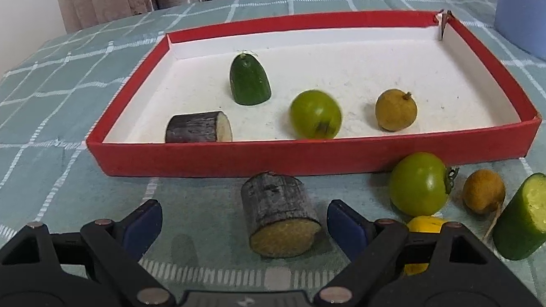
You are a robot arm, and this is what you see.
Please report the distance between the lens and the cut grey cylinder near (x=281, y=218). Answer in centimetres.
approx. 13.3 centimetres

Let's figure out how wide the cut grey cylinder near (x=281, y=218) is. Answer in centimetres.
approx. 3.2 centimetres

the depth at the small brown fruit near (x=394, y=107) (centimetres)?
approx. 18.9 centimetres

